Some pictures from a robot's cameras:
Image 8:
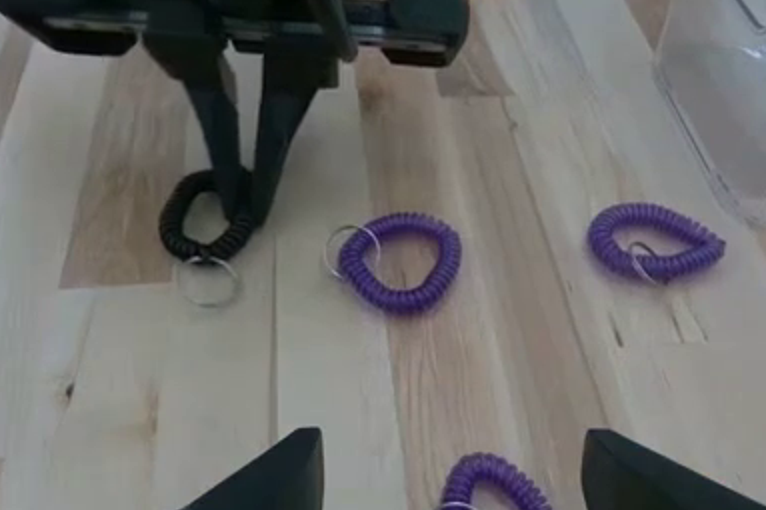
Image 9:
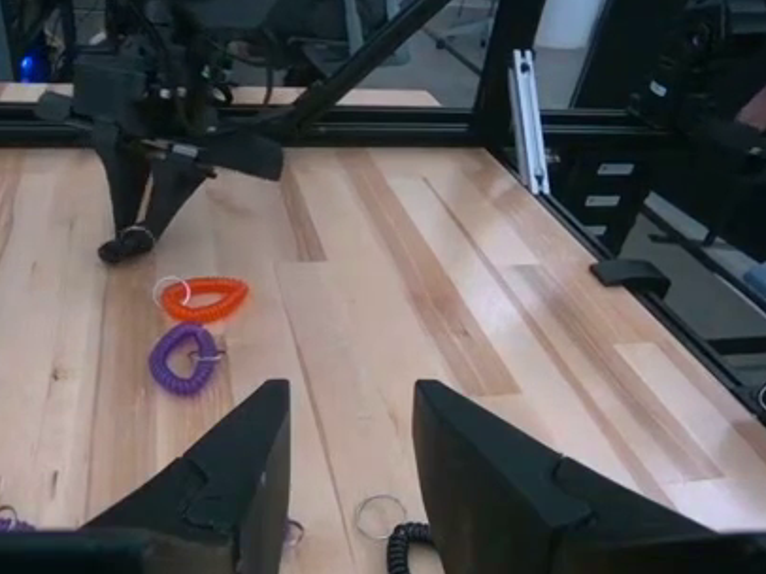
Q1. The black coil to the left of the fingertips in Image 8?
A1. yes

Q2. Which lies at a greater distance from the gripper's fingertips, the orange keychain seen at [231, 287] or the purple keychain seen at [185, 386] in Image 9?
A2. the orange keychain

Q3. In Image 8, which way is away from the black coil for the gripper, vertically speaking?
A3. down

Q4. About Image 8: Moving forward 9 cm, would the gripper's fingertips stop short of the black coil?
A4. yes

